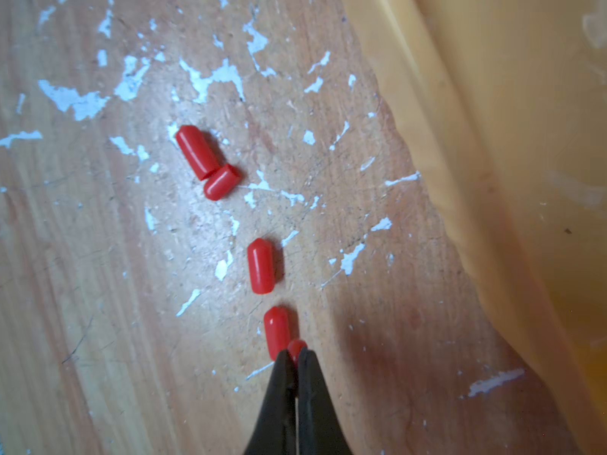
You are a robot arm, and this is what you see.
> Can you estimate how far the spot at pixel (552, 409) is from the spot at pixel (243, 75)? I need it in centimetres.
~21 centimetres
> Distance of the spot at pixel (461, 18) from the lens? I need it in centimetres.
~11 centimetres
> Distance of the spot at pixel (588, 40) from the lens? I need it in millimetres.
~102 millimetres
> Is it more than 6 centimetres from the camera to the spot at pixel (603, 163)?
Yep
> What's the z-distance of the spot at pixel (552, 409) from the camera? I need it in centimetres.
~12 centimetres
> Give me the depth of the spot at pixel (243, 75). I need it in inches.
~5 inches
